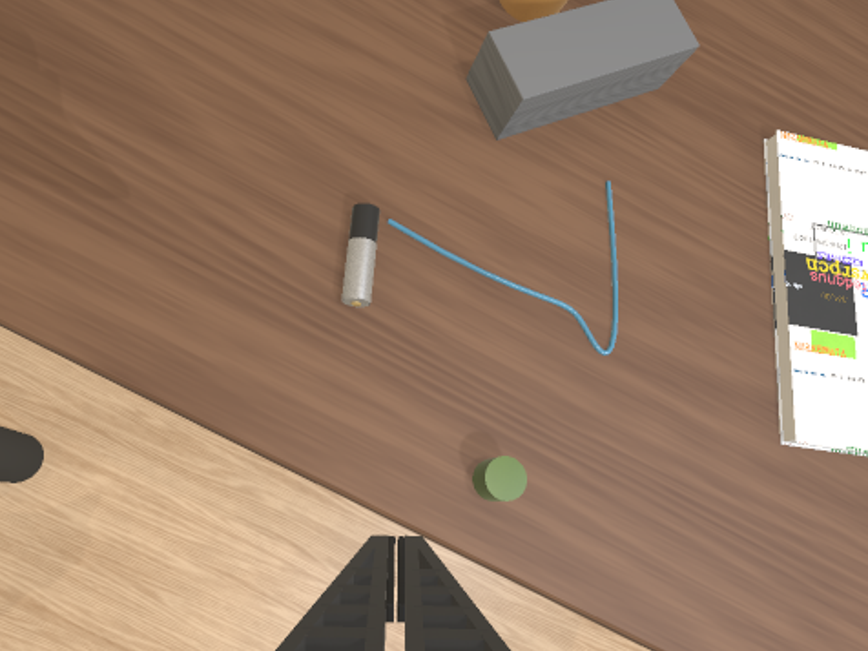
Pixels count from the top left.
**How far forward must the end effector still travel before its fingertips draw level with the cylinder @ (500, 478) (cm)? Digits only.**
21.5

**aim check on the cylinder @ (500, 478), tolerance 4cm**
No.

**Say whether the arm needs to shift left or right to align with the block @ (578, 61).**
right

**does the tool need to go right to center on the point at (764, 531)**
Yes.

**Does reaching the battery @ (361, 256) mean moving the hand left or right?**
left

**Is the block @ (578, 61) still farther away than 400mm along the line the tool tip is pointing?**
No.

